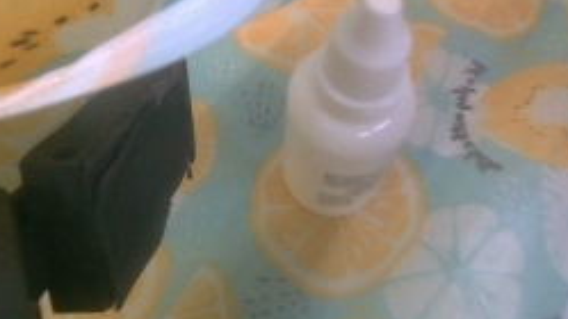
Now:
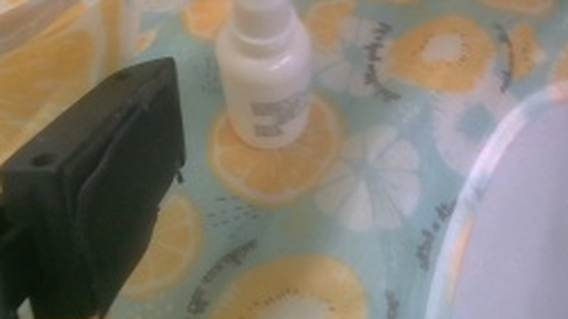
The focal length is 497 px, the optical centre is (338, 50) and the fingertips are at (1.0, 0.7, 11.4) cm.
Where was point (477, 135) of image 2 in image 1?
out of view
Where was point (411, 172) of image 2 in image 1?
[513, 277]
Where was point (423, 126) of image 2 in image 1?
[530, 214]
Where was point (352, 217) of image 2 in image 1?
out of view
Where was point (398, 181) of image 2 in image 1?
[495, 289]
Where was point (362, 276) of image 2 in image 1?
out of view
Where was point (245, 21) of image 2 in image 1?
[340, 73]
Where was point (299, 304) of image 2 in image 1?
out of view
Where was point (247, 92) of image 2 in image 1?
[324, 159]
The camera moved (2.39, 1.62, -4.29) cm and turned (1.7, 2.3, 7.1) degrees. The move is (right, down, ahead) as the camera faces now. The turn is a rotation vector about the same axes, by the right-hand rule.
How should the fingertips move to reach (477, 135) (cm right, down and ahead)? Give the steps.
Match in image 1: out of view, so can't triangulate
Depth ≈ 19.5 cm
Right of the camera = (x - centre x) * depth / focal length = (477 - 338) * 19.5 / 497 = 5.5 cm
Down from the camera = (y - centre y) * depth / focal length = (135 - 50) * 19.5 / 497 = 3.3 cm
From the fingertips = (right, down, depth) - fingertips = (5.5, 3.3, 19.5) - (1.0, 0.7, 11.4) = (4.5, 2.6, 8.1) cm
If I closed now, would that point be between the fingertips? no
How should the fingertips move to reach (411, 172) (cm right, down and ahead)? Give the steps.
Match in image 1: (513, 277)
Lens distortion: small
Without the rotation = (513, 277) rotated by (-1.7, -2.3, -7.1) degrees = (521, 269)
Disparity in x = 521 - 411 = 110 px
Pixels from centre = 521 - 338 = 183 px
Depth = (focal length * move right - pixels from centre * move ahead) / disparity = (497 * 2.39 - 183 * (-4.29)) / 110 = (1187.83 - (-785.07)) / 110 = 1972.9 / 110 = 17.9 cm
Right of the camera = (x - centre x) * depth / focal length = (411 - 338) * 17.9 / 497 = 2.6 cm
Down from the camera = (y - centre y) * depth / focal length = (172 - 50) * 17.9 / 497 = 4.4 cm
From the fingertips = (right, down, depth) - fingertips = (2.6, 4.4, 17.9) - (1.0, 0.7, 11.4) = (1.6, 3.7, 6.5) cm
If I closed now, would that point be between the fingertips? no
